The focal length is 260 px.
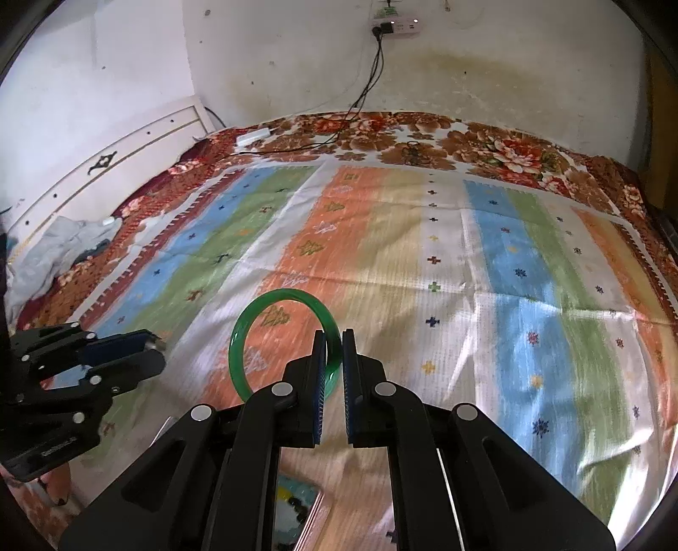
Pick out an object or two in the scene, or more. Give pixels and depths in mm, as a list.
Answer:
- striped cloth [403,263]: 358 mm

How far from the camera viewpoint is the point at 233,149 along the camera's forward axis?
2.806ft

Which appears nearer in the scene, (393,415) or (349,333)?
(393,415)

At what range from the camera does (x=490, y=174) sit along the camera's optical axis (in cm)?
58.6

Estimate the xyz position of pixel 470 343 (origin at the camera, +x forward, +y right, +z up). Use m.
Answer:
(0.257, 0.147, -0.072)

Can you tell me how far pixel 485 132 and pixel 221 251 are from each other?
0.87m

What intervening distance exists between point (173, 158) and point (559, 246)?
4.334 feet

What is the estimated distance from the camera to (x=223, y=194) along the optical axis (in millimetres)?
599

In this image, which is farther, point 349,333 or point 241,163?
point 241,163

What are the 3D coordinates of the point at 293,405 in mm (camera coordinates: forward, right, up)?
(72, -13, -39)

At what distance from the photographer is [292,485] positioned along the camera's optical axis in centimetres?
16.7

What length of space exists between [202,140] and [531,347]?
1.28 metres

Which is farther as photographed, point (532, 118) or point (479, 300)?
point (532, 118)

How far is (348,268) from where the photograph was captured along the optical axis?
0.36 metres

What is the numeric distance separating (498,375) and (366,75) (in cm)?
99.2

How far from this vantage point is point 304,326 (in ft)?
0.99

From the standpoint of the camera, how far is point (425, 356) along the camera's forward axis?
0.25 m

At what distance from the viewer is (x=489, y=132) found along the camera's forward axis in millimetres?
673
